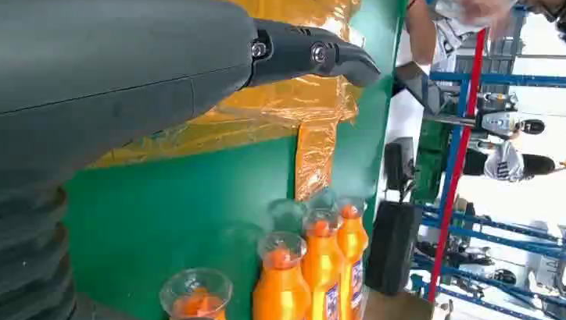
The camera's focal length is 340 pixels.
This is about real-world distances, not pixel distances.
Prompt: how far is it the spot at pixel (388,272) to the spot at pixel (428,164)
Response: 241.3 cm

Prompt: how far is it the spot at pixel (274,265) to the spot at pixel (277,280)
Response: 2.0 cm

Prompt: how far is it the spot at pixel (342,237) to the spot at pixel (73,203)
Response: 47.5 cm

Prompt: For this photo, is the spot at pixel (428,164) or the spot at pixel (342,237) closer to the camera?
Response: the spot at pixel (342,237)

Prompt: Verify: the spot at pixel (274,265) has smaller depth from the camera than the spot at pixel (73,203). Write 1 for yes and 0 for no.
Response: 0

